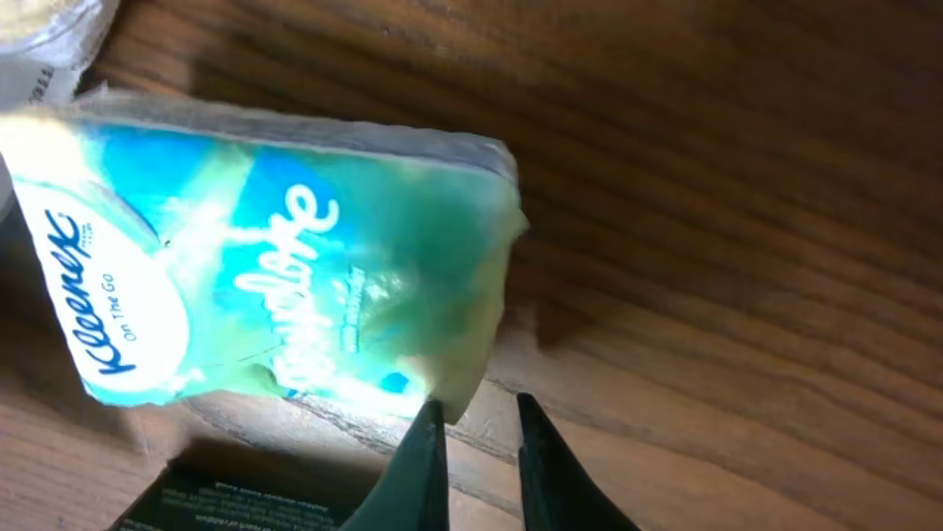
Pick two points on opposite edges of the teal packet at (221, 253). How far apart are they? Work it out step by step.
Real span ≈ 8.1 cm
Endpoints: (34, 244), (505, 267)
Apparent span = √((505 − 34)² + (267 − 244)²) = 472 px
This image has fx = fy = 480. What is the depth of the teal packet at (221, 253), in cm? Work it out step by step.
Distance = focal length × real span / apparent span = 480 × 8.1 / 472 = 8.2 cm
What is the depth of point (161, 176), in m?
0.07
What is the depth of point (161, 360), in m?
0.09
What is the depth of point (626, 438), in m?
0.11
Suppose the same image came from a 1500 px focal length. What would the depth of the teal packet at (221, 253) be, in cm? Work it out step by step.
Distance = focal length × real span / apparent span = 1500 × 8.1 / 472 = 25.7 cm
